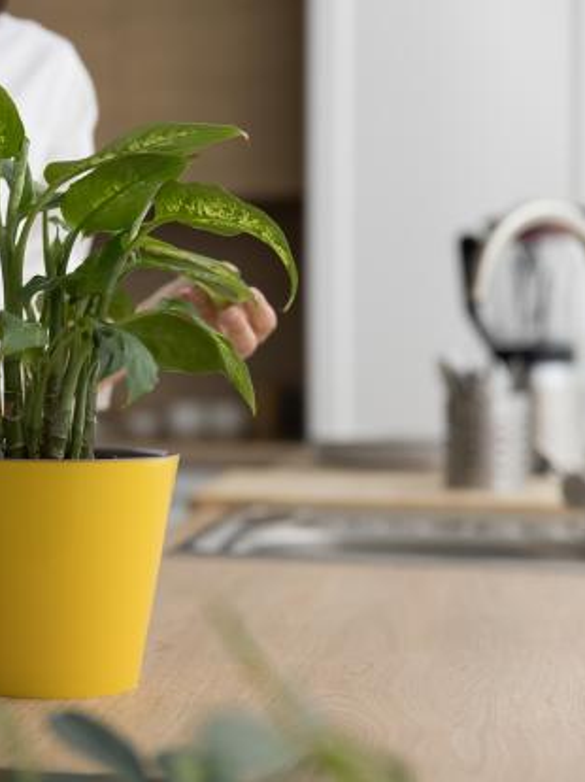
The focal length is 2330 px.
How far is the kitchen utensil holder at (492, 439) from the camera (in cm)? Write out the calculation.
Opposite edges: (489, 376), (488, 490)
Physical span ~ 18.6 cm
Span in the image = sqrt((489 - 488)**2 + (490 - 376)**2) = 114 px
Depth = focal length * physical span / span in the image = 2330 * 18.6 / 114 = 380.2 cm
